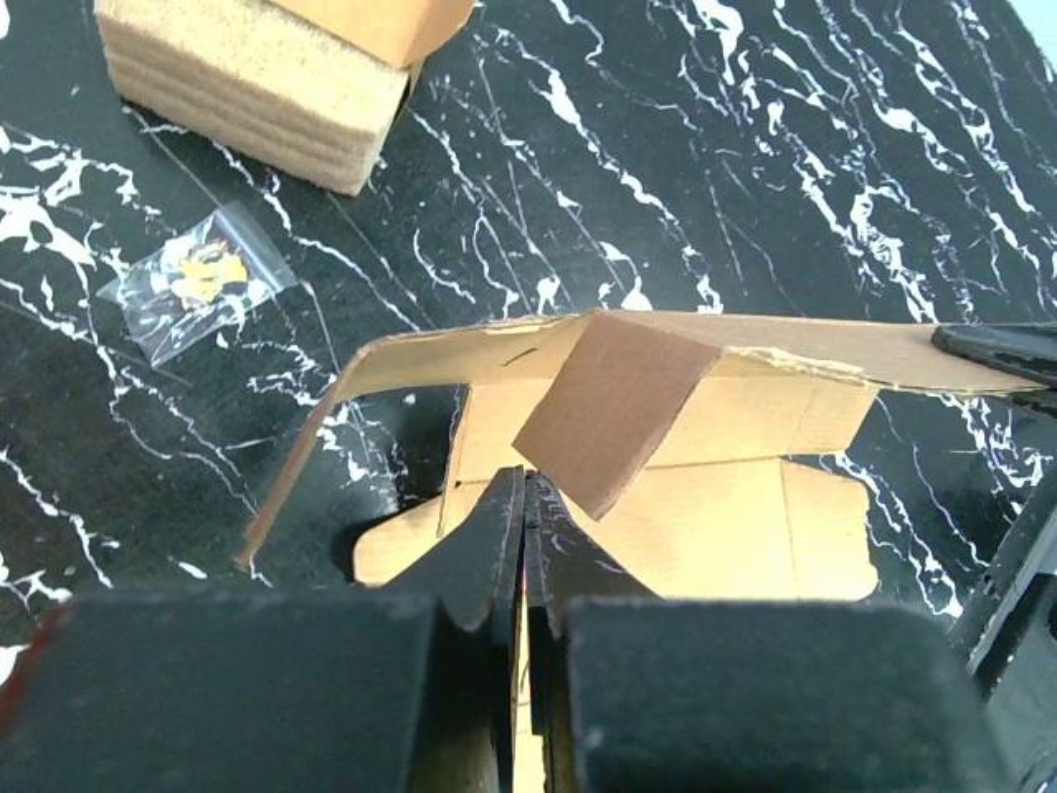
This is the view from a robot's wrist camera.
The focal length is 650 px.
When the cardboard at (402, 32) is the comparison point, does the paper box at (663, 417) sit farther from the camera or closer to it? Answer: Closer.
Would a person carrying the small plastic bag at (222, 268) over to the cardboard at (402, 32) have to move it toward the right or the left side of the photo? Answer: Right.
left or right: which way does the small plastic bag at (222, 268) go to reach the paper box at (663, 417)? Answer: Right.
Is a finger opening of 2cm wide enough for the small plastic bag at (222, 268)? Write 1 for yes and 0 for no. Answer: 0
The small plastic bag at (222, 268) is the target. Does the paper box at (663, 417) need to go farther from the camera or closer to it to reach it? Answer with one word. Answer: Farther.
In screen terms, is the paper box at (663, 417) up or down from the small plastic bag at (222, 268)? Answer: Down.
